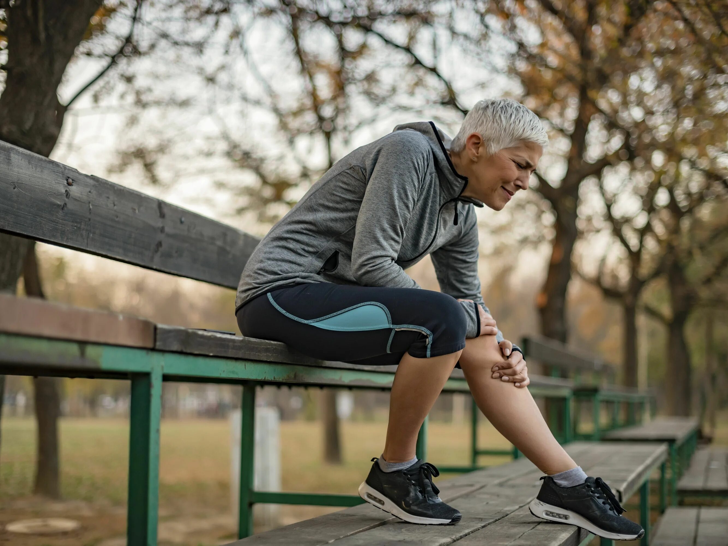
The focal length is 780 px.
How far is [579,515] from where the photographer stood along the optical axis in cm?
211

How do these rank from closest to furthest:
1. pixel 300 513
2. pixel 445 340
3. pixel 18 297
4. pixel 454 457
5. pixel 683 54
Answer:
pixel 18 297 < pixel 445 340 < pixel 683 54 < pixel 300 513 < pixel 454 457

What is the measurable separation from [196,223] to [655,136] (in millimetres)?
6817

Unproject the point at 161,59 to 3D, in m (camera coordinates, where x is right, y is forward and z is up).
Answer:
(-1.90, 7.37, 2.01)

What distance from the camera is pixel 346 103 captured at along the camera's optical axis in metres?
8.80

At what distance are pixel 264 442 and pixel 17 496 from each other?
8.60 feet

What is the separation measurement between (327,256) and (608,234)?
51.1 feet

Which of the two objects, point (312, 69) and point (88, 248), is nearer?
point (88, 248)

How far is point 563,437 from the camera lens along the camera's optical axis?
21.6 feet

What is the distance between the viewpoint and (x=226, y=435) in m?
24.1

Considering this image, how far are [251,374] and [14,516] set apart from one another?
6.01 m

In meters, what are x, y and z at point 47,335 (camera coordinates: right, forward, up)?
(-0.45, 1.11, -0.09)

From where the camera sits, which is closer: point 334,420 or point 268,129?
point 268,129

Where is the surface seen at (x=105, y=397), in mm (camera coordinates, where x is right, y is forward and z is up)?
(-15352, 46475, -7352)

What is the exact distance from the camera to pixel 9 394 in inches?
1384

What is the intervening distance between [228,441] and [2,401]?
17.3 metres

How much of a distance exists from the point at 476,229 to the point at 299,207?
2.45 ft

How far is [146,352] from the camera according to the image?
1401mm

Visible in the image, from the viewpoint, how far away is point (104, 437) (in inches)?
828

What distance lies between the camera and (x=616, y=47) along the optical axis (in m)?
6.46

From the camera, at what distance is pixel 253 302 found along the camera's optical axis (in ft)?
7.10

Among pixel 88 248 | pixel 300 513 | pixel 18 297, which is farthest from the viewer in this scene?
pixel 300 513

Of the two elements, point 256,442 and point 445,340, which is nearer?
point 445,340
